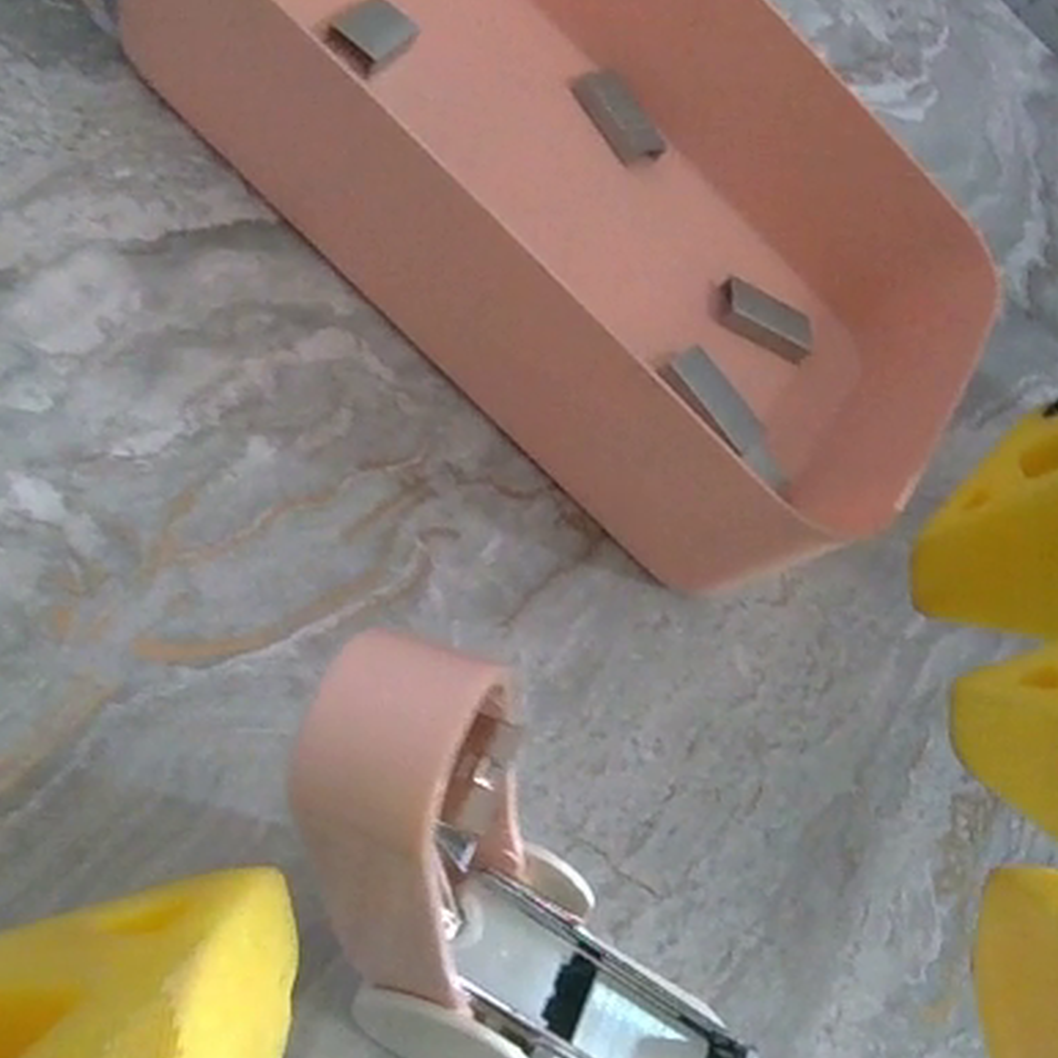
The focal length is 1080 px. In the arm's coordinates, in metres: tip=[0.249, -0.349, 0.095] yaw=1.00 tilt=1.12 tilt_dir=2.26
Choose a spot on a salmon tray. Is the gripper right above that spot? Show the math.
Salmon tray: pixel (417, 226)
Where the gripper would land: (401, 1018)
Gap right in the picture ≈ -0.016 m
Gap up in the picture ≈ 0.121 m
Picture right, in the arm's axes = (cos(yaw), sin(yaw)) = (cos(1.00), sin(1.00)) = (0.540, 0.841)
Picture up, in the arm's axes = (-sin(yaw), cos(yaw)) = (-0.841, 0.540)
Move = gap right × picture right + gap up × picture up = -0.016 × (0.540, 0.841) + 0.121 × (-0.841, 0.540) = (-0.110, 0.052) m
Target = tip + move = (0.249, -0.349) + (-0.110, 0.052) = (0.139, -0.297) m
Length of the move = √((-0.110)² + 0.052²) = 0.122 m
Lined up (within 0.02 m)? 0.122 ≥ 0.02, so no
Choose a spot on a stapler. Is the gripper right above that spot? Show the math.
Stapler: pixel (401, 785)
Where the gripper would land: (401, 1018)
Gap right in the picture ≈ -0.018 m
Gap up in the picture ≈ 0.012 m
Picture right, in the arm's axes = (cos(yaw), sin(yaw)) = (cos(1.00), sin(1.00)) = (0.540, 0.841)
Picture up, in the arm's axes = (-sin(yaw), cos(yaw)) = (-0.841, 0.540)
Move = gap right × picture right + gap up × picture up = -0.018 × (0.540, 0.841) + 0.012 × (-0.841, 0.540) = (-0.020, -0.009) m
Target = tip + move = (0.249, -0.349) + (-0.020, -0.009) = (0.229, -0.358) m
Length of the move = √((-0.020)² + (-0.009)²) = 0.022 m
Lined up (within 0.02 m)? 0.022 ≥ 0.02, so no
